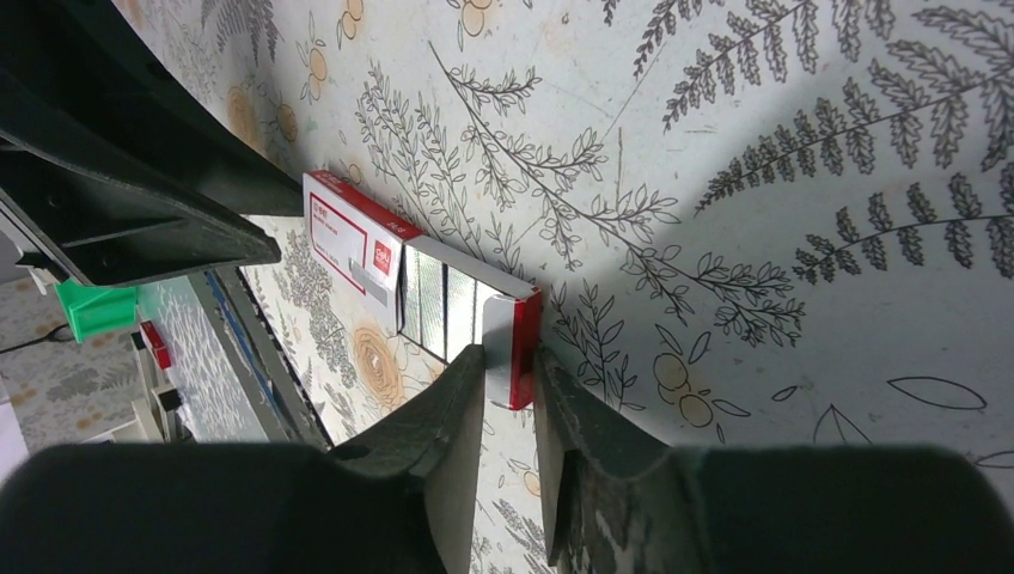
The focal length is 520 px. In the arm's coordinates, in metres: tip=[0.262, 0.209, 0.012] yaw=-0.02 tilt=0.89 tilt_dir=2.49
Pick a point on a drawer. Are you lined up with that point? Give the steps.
Drawer: pixel (514, 341)
Spot straight below the gripper: (509, 356)
Error right in the image: about 0.003 m
Error up in the image: about 0.006 m
Image right, in the arm's axes = (cos(yaw), sin(yaw)) = (cos(-0.02), sin(-0.02)) = (1.000, -0.020)
Image up, in the arm's axes = (-sin(yaw), cos(yaw)) = (0.020, 1.000)
Move = error right * image right + error up * image up = 0.003 * (1.000, -0.020) + 0.006 * (0.020, 1.000) = (0.003, 0.006) m
Target = tip + move = (0.262, 0.209) + (0.003, 0.006) = (0.265, 0.215) m
Distance to move = sqrt(0.003^2 + 0.006^2) = 0.007 m
Lined up (within 0.02 m)? 0.007 < 0.02, so yes
